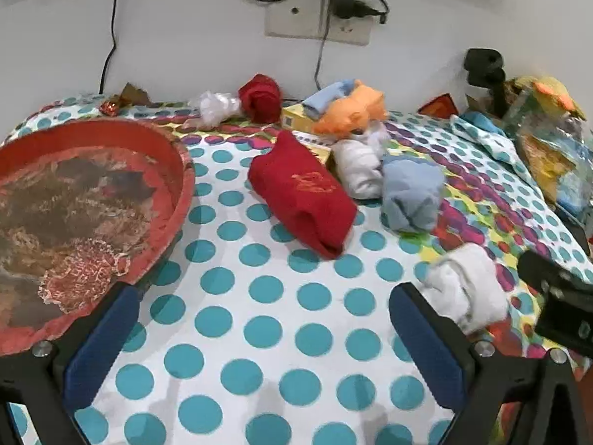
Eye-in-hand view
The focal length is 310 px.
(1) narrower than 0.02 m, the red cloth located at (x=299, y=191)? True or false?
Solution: false
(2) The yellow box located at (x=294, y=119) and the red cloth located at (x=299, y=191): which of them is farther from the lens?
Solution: the yellow box
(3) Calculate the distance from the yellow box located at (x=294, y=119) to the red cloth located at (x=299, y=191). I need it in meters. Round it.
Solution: 0.20 m
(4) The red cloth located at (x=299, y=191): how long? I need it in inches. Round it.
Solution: 4 in
